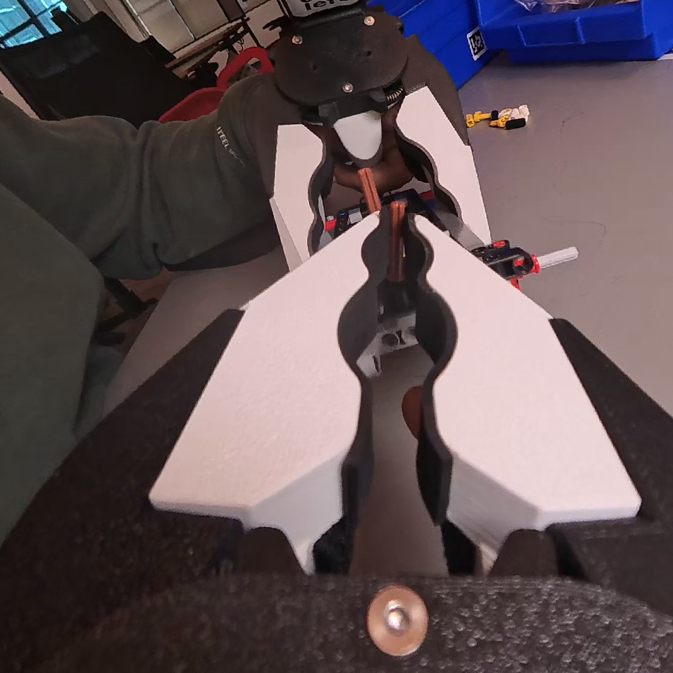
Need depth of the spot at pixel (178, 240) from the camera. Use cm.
Close to 47.0 cm.

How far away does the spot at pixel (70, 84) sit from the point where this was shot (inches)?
Looks like 43.0 in.

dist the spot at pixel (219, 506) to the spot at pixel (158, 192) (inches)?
The distance is about 16.8 in.

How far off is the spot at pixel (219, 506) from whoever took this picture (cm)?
The camera is 7.0 cm from the spot at pixel (219, 506).

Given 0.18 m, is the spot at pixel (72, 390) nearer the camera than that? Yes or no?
no

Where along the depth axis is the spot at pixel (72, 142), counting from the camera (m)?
0.426 m or so.

